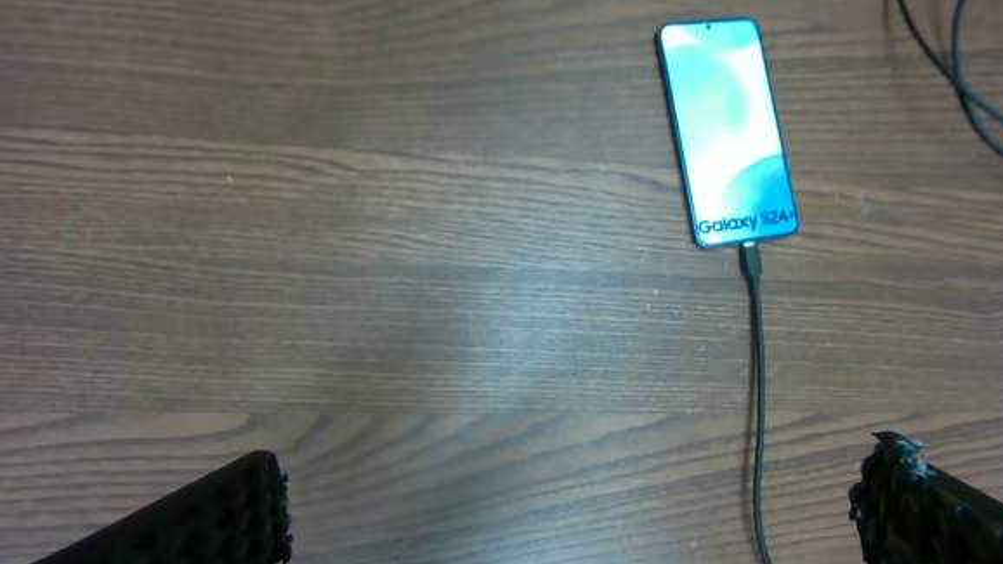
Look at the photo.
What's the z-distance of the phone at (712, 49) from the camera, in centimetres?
About 39.0 centimetres.
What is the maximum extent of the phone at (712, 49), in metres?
About 0.157 metres.
